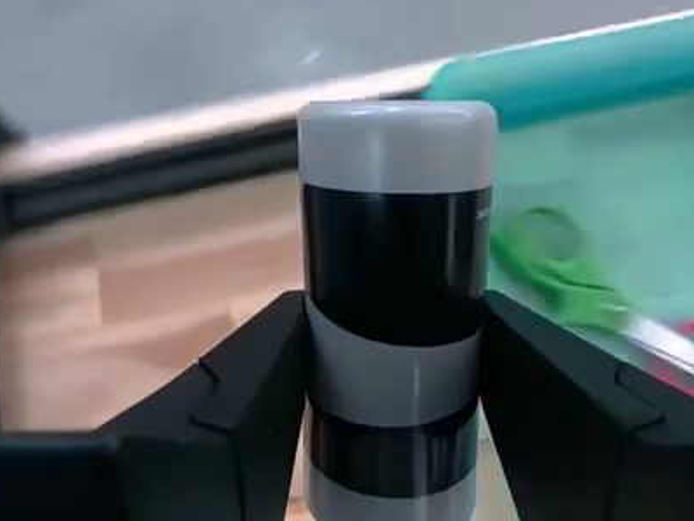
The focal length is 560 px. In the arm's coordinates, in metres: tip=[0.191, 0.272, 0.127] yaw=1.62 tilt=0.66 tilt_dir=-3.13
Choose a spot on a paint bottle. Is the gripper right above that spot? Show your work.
Paint bottle: pixel (397, 156)
Spot straight below the gripper: (394, 312)
Offset right in the image ≈ -0.003 m
Offset up in the image ≈ 0.017 m
Image right, in the arm's axes = (cos(yaw), sin(yaw)) = (cos(1.62), sin(1.62)) = (-0.049, 0.999)
Image up, in the arm's axes = (-sin(yaw), cos(yaw)) = (-0.999, -0.049)
Move = offset right × image right + offset up × image up = -0.003 × (-0.049, 0.999) + 0.017 × (-0.999, -0.049) = (-0.017, -0.004) m
New position = tip + move = (0.191, 0.272) + (-0.017, -0.004) = (0.174, 0.268) m
Distance to move = √((-0.017)² + (-0.004)²) = 0.017 m
Lined up (within 0.02 m)? 0.017 < 0.02, so yes
